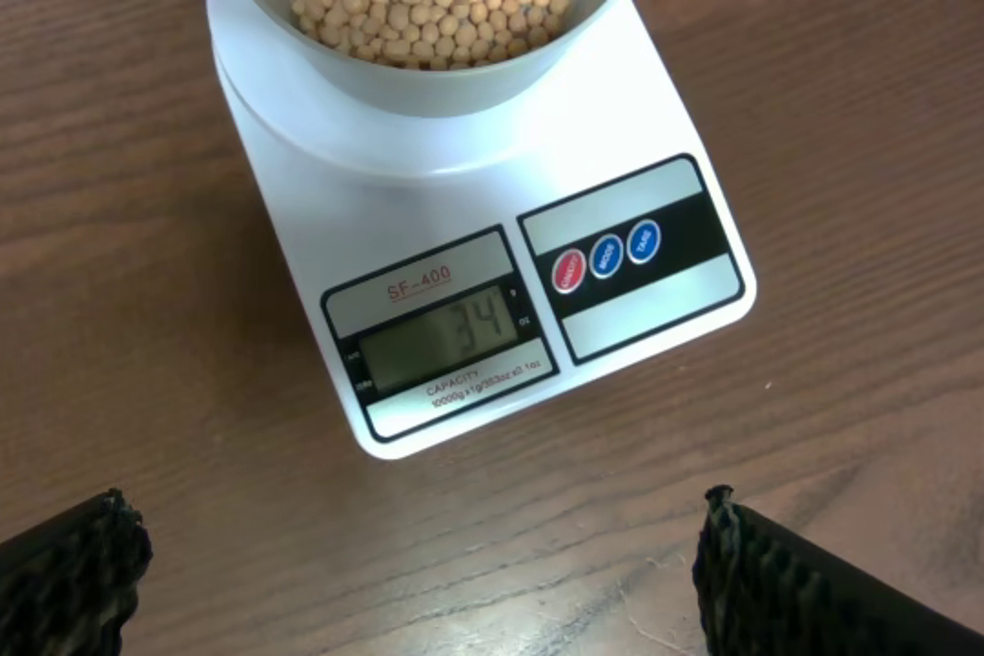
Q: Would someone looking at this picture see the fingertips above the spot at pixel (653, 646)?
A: yes
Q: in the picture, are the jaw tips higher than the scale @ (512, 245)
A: no
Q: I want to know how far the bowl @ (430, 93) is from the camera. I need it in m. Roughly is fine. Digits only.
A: 0.17
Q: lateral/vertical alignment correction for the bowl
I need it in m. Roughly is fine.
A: right: 0.00, up: 0.06
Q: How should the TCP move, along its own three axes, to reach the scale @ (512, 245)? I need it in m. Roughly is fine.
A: right: 0.03, up: 0.01, forward: 0.13
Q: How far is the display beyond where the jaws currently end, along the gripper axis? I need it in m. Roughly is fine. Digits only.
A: 0.11
